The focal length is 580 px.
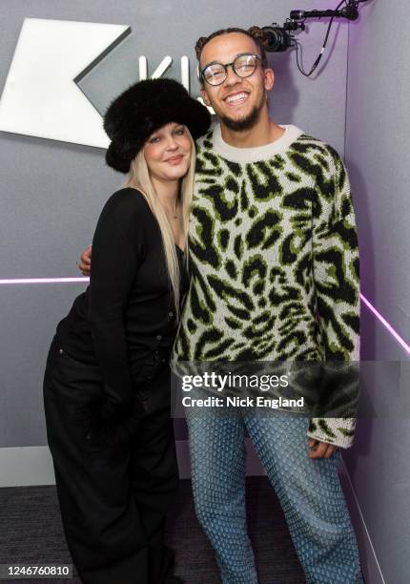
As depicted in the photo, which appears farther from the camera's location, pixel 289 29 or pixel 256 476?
pixel 256 476

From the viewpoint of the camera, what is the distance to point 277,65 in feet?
7.55

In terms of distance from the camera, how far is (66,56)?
2.27 meters

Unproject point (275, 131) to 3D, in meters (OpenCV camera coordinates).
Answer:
(0.19, -0.44, 1.59)

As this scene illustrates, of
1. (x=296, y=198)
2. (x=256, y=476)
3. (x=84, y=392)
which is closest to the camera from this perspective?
(x=296, y=198)

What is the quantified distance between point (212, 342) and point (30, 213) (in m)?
1.20

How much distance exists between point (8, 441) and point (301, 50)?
2.13 metres

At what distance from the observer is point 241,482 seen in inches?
71.8

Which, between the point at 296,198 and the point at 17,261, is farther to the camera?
the point at 17,261

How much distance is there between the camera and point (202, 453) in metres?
1.70

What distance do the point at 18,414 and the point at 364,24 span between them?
84.7 inches

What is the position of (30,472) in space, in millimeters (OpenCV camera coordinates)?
(-816, 847, 2725)

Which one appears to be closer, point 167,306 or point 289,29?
point 167,306

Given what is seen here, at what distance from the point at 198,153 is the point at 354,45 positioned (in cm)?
92

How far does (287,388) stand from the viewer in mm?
1611

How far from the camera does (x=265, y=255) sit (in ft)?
5.10

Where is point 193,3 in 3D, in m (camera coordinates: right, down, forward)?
(-0.05, -1.11, 2.25)

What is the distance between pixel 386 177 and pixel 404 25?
16.5 inches

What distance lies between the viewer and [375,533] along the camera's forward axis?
1.98 meters

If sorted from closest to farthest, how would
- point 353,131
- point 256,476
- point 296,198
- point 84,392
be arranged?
point 296,198 < point 84,392 < point 353,131 < point 256,476

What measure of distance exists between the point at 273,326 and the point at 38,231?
4.23ft

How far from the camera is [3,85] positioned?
7.57 feet

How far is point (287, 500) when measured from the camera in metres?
1.60
